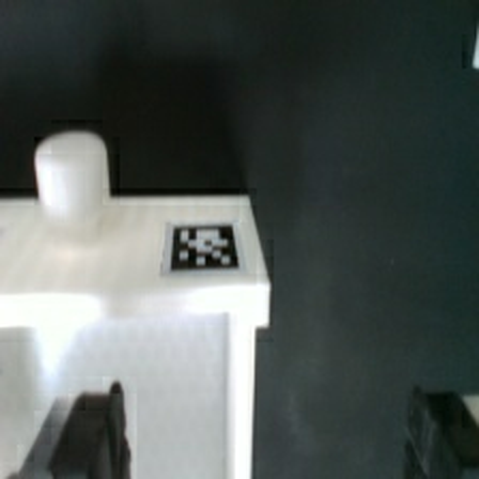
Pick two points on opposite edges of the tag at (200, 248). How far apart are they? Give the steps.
Physical size ≈ 1.9 cm
Edges: (172, 248), (234, 248)
Apparent size = 234 - 172 = 62 px
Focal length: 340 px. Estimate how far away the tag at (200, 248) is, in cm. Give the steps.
Depth = focal length × physical size / apparent size = 340 × 1.9 / 62 = 10.4 cm
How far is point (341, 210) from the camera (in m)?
0.139
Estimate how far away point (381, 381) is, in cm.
16.0
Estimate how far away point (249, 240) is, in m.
0.109
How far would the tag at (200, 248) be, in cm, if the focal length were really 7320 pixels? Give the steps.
Depth = focal length × physical size / apparent size = 7320 × 1.9 / 62 = 224.3 cm
